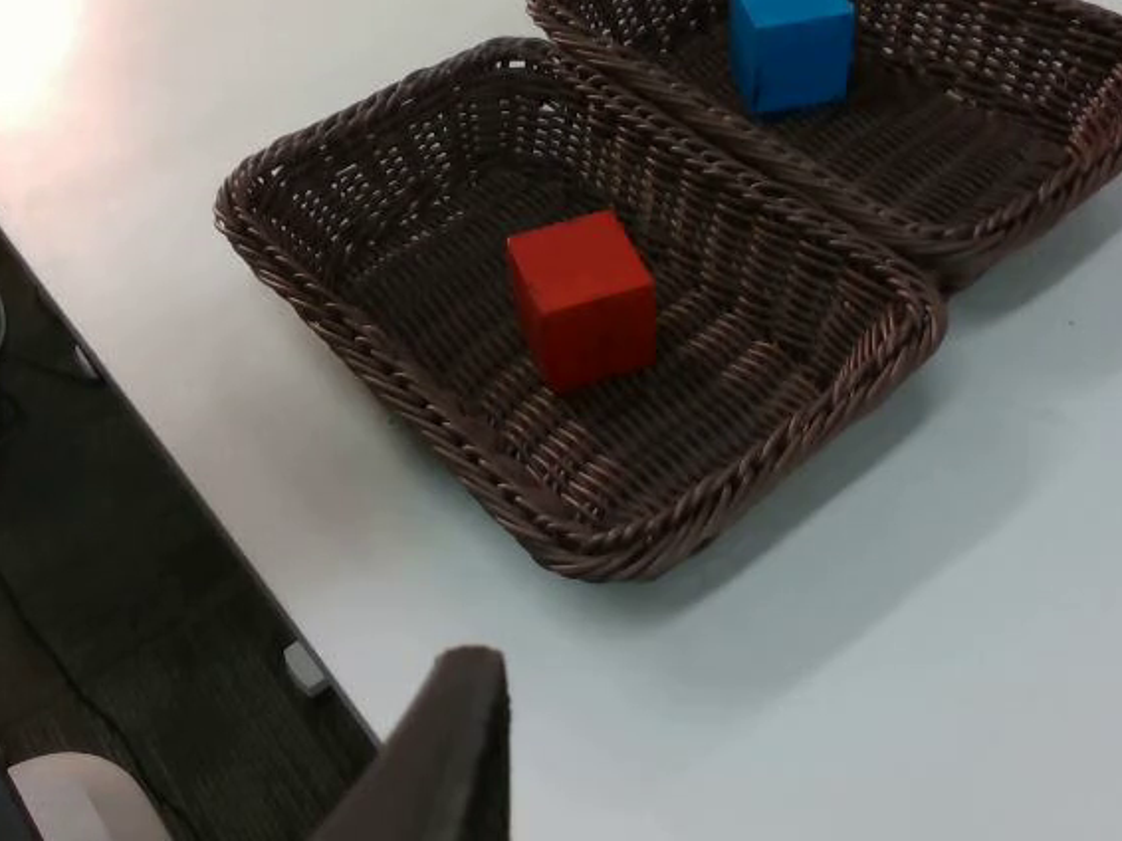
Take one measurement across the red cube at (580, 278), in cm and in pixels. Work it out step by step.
Actual span ≈ 6.8 cm
Opposite edges: (565, 223), (608, 378)
Span in the image = sqrt((608 - 565)^2 + (378 - 223)^2) = 161 px
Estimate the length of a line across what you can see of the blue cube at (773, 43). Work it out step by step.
Actual span ≈ 6.3 cm
Opposite edges: (729, 50), (853, 32)
Span in the image = sqrt((853 - 729)^2 + (50 - 32)^2) = 125 px
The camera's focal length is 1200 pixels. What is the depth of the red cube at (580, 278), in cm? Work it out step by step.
Distance from the camera = focal length * actual span / span in the image = 1200 * 6.8 / 161 = 50.7 cm
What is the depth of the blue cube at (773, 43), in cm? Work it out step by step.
Distance from the camera = focal length * actual span / span in the image = 1200 * 6.3 / 125 = 60.5 cm
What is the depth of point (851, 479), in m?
0.48
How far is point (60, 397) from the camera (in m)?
1.56
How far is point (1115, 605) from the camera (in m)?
0.43
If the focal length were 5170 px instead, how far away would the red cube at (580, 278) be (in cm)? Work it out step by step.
Distance from the camera = focal length * actual span / span in the image = 5170 * 6.8 / 161 = 218.4 cm
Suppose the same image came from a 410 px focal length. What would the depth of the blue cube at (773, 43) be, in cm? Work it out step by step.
Distance from the camera = focal length * actual span / span in the image = 410 * 6.3 / 125 = 20.7 cm
